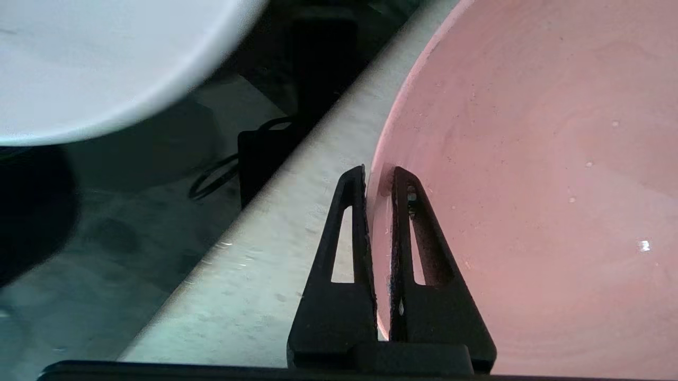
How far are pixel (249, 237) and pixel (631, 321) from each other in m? 0.185 metres
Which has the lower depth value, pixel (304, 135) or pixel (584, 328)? pixel (304, 135)
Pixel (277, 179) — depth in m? 0.145 metres
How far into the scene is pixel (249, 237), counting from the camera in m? 0.149 metres
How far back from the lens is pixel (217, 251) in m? 0.151 metres
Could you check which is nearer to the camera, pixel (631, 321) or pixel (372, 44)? pixel (372, 44)
